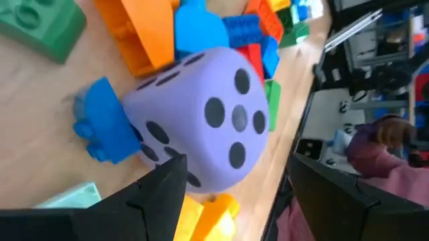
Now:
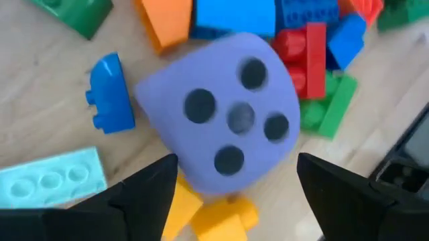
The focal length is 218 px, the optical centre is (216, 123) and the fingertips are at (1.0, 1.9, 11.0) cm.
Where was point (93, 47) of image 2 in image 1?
[68, 72]
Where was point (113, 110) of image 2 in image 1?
[115, 136]
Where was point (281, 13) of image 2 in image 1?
[229, 36]
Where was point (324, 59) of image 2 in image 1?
[262, 70]
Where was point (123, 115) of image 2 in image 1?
[126, 139]
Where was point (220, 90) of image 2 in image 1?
[225, 97]
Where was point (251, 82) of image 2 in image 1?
[242, 88]
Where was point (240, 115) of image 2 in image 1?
[239, 116]
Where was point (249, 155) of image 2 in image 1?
[248, 149]
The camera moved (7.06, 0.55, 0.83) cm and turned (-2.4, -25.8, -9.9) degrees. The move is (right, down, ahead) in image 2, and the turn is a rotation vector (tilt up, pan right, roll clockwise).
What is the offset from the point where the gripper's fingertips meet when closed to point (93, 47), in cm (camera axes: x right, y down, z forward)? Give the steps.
In image 1: (68, 72)
Lens distortion: small
With the camera's turn undone = (68, 72) rotated by (2.4, 25.8, 9.9) degrees = (192, 58)
Parallax in x = 192 − 93 = 99 px
Pixels from centre = 192 − 216 = -24 px
Depth = (focal length × move right − pixels from centre × move ahead) ÷ parallax = (218 × 7.06 − (-24) × 0.83) ÷ 99 = (1539.08 − (-19.92)) ÷ 99 = 1559 ÷ 99 = 15.7 cm
Right of the camera = (x − centre x) × depth ÷ focal length = (93 − 216) × 15.7 ÷ 218 = -8.9 cm
Down from the camera = (y − centre y) × depth ÷ focal length = (47 − 123) × 15.7 ÷ 218 = -5.5 cm
From the fingertips = (right, down, depth) − fingertips = (-8.9, -5.5, 15.7) − (1.0, 1.9, 11.0) = (-9.9, -7.4, 4.7) cm
Between the fingers? no
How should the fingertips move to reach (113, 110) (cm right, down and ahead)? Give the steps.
In image 1: (115, 136)
Lens distortion: small
With the camera's turn undone = (115, 136) rotated by (2.4, 25.8, 9.9) degrees = (219, 118)
Parallax in x = 219 − 113 = 106 px
Pixels from centre = 219 − 216 = 3 px
Depth = (focal length × move right − pixels from centre × move ahead) ÷ parallax = (218 × 7.06 − 3 × 0.83) ÷ 106 = (1539.08 − 2.49) ÷ 106 = 1536.59 ÷ 106 = 14.5 cm
Right of the camera = (x − centre x) × depth ÷ focal length = (113 − 216) × 14.5 ÷ 218 = -6.9 cm
Down from the camera = (y − centre y) × depth ÷ focal length = (110 − 123) × 14.5 ÷ 218 = -0.9 cm
From the fingertips = (right, down, depth) − fingertips = (-6.9, -0.9, 14.5) − (1.0, 1.9, 11.0) = (-7.9, -2.8, 3.5) cm
Between the fingers? no
